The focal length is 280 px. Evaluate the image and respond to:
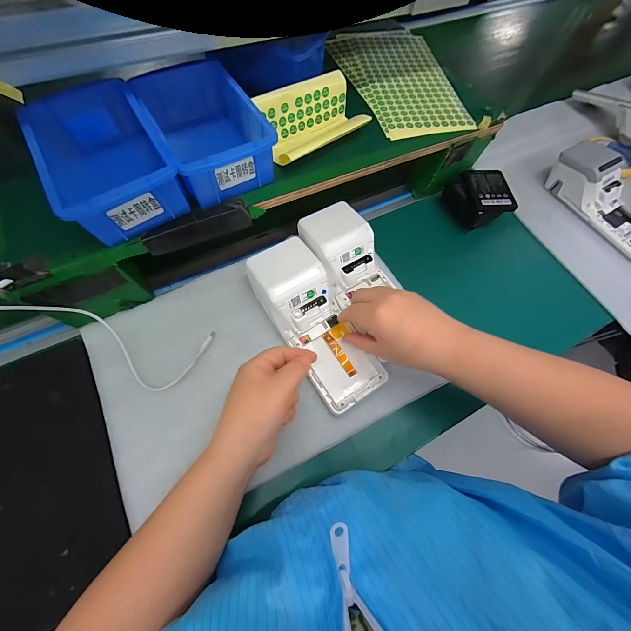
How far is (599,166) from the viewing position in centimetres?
42.6

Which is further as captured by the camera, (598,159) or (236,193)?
(598,159)

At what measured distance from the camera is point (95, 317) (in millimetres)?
320

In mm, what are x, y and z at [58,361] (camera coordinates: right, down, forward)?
(-288, 51, 316)

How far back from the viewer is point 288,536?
0.587ft

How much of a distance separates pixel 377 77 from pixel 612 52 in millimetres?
1643

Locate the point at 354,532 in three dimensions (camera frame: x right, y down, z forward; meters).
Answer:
(0.024, 0.136, 0.177)

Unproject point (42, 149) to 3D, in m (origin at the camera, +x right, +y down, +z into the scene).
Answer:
(-0.234, -0.143, 0.242)

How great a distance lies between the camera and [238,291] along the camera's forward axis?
37.0 centimetres

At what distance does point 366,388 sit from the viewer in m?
0.317

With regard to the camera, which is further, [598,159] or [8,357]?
[598,159]

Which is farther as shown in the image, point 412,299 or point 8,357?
point 8,357

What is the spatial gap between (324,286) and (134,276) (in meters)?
0.238

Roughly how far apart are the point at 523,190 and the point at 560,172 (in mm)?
51

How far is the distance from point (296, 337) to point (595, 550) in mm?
271

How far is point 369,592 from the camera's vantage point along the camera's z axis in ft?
0.481

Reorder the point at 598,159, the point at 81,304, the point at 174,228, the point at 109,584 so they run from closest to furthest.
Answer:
the point at 109,584
the point at 174,228
the point at 81,304
the point at 598,159

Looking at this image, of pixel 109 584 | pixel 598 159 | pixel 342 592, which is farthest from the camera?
pixel 598 159

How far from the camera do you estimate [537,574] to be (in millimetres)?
150

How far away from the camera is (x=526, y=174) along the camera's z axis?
0.498 metres

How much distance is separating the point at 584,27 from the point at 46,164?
1552 mm

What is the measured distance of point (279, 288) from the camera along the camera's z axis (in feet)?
1.013

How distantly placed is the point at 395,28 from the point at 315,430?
2.024 feet
